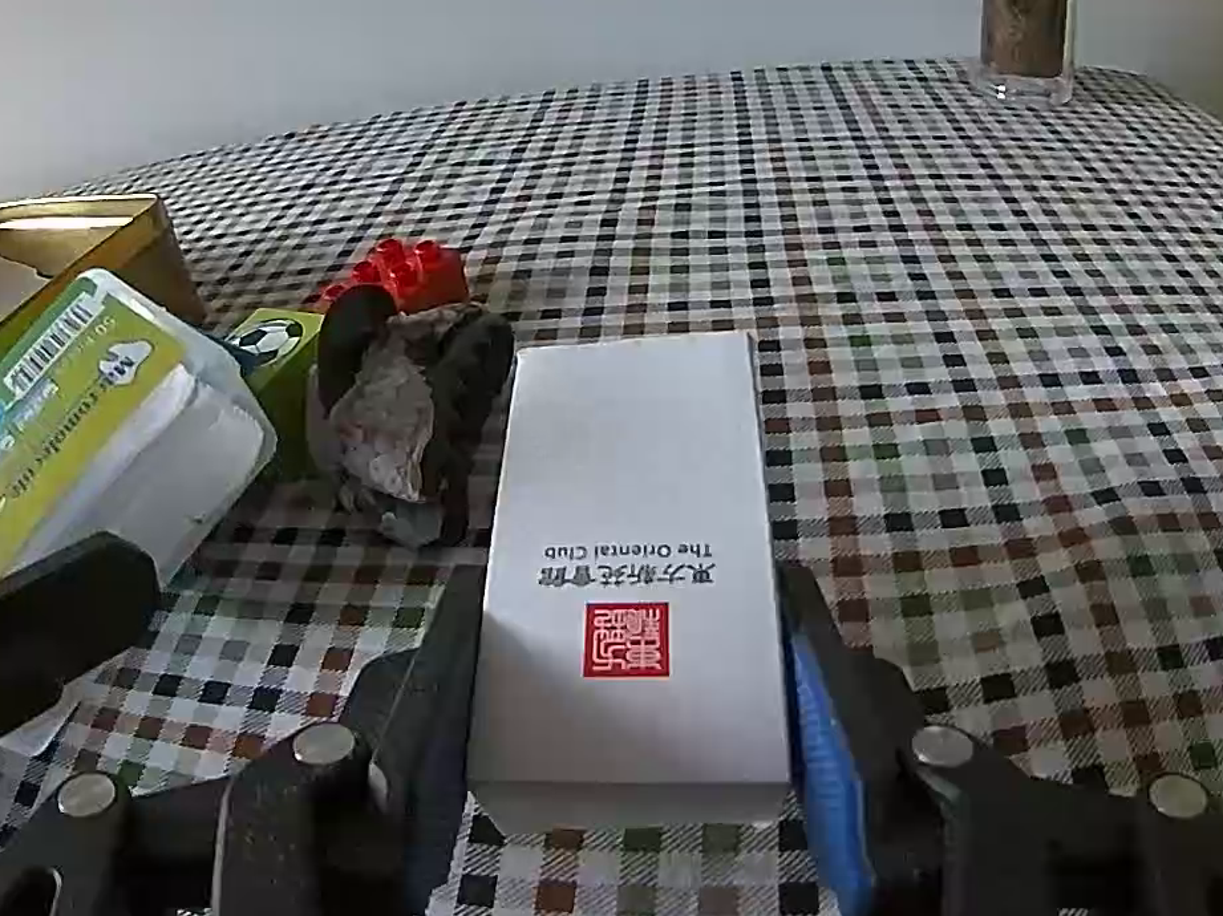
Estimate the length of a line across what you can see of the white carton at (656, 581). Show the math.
Physical span ≈ 3.9 cm
Edges: (486, 590), (772, 575)
Span in pixels = sqrt((772 - 486)^2 + (590 - 575)^2) = 286 px
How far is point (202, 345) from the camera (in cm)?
11.8
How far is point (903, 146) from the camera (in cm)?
35.7
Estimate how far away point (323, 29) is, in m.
0.457
